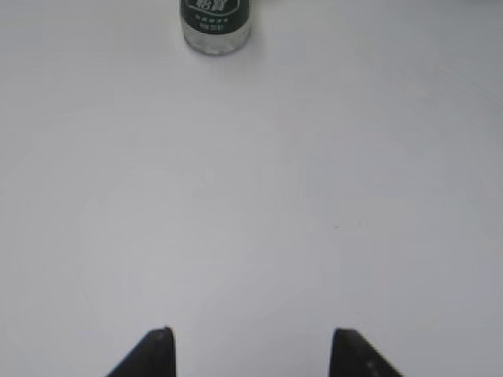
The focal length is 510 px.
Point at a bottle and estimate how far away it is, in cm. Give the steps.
Position in the image: (216, 25)
Edge pixels: (183, 27), (249, 27)
Size in pixels = 249 - 183 = 66 px
Real size ~ 5.4 cm
Depth = focal length * real size / size in pixels = 510 * 5.4 / 66 = 41.7 cm
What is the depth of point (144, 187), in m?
0.373
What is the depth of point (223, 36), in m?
0.414
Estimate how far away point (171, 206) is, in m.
0.367
